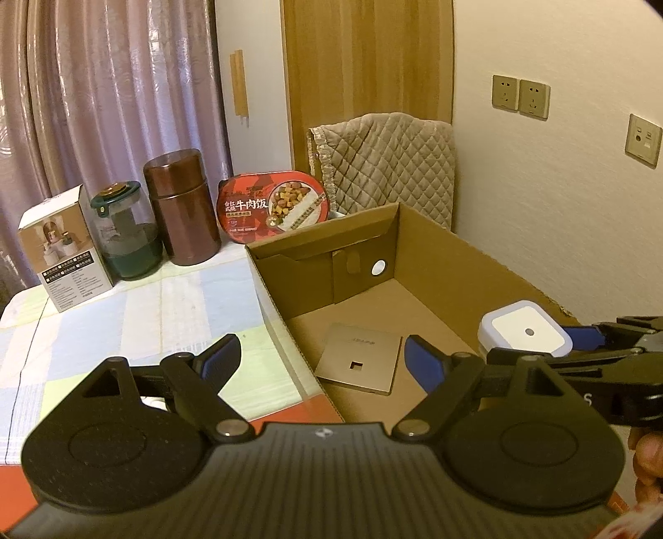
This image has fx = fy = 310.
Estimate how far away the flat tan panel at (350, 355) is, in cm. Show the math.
True span: about 8.6 cm
Edges: (323, 350), (396, 365)
Span in the image = sqrt((396 - 323)^2 + (365 - 350)^2) = 75 px
Depth = focal length * true span / span in the image = 310 * 8.6 / 75 = 35.5 cm
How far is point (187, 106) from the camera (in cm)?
114.2
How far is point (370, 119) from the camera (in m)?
0.632
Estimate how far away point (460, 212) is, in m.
0.898
